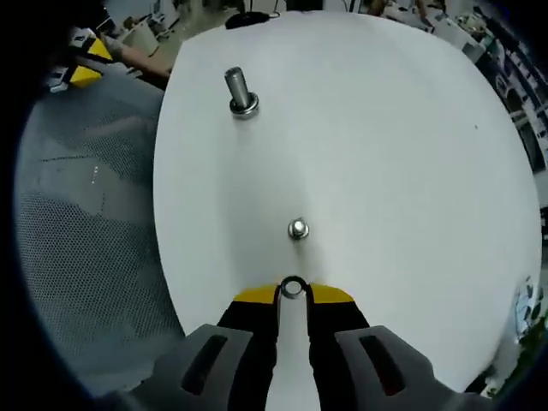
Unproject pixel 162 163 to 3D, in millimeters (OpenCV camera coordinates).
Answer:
(-173, -58, 203)

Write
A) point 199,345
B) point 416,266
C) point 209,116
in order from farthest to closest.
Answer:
point 209,116
point 416,266
point 199,345

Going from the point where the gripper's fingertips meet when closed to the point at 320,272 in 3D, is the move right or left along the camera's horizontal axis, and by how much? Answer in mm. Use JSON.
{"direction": "right", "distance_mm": 22}

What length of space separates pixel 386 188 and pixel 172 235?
10.07 inches

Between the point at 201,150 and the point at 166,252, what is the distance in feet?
0.439

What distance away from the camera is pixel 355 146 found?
194mm

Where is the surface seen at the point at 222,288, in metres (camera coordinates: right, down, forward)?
(-0.070, 0.090, 0.170)

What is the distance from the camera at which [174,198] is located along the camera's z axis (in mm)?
191

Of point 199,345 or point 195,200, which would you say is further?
point 195,200

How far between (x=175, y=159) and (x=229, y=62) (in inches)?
8.13

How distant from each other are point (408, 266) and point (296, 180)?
0.164 meters

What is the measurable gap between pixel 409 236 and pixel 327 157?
0.437 ft

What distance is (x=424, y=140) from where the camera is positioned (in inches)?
7.63

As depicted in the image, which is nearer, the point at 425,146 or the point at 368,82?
the point at 425,146

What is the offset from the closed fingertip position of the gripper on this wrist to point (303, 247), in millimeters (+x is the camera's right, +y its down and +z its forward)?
(5, -13, 48)

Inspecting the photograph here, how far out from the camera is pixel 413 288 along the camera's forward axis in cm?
16.0

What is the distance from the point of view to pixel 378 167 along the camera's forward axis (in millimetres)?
188

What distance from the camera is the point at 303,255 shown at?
0.174 meters

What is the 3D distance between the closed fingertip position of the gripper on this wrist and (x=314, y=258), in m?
0.048

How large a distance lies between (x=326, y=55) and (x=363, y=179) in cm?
24.1

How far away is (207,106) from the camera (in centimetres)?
21.7

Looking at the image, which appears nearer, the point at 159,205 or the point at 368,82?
the point at 159,205

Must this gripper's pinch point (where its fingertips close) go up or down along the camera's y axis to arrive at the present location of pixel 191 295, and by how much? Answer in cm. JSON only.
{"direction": "down", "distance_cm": 5.0}

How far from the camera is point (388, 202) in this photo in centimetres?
18.0

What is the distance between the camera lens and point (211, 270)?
17.4 centimetres

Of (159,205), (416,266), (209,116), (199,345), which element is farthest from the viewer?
(209,116)

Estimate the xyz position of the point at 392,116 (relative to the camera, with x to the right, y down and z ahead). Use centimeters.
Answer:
(14.9, -12.6, 20.2)
